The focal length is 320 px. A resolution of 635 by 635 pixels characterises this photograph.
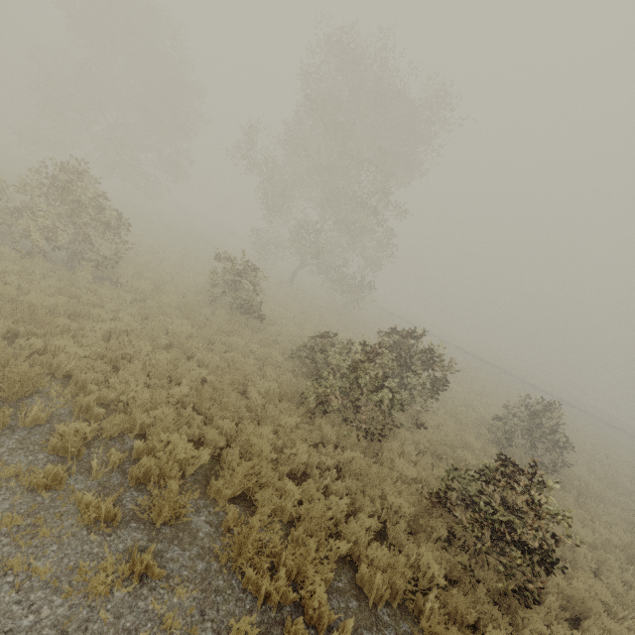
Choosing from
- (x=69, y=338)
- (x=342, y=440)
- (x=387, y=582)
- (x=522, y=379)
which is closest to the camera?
(x=387, y=582)

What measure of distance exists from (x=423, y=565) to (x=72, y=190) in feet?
50.5

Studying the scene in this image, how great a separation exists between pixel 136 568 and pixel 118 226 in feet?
41.5

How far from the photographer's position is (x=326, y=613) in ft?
13.9

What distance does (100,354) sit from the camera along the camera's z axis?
7762 millimetres

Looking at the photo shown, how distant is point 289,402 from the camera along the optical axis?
932 cm

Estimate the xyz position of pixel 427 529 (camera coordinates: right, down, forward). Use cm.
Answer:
(233, 450, 675)

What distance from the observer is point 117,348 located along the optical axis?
25.8ft

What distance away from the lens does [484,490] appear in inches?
243

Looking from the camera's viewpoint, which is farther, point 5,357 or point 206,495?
point 5,357

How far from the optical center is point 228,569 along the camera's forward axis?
14.8 feet

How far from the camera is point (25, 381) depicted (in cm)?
550

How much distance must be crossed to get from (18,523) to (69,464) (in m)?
1.17

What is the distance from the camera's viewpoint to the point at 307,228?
75.3 feet

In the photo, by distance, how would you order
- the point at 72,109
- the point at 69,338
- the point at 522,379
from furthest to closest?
the point at 522,379, the point at 72,109, the point at 69,338

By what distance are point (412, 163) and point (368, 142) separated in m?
4.95

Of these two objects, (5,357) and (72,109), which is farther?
(72,109)

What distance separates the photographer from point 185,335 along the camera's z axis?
31.6ft

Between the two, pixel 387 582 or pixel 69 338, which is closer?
pixel 387 582

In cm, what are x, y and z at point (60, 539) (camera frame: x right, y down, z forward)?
(-322, 277, 397)
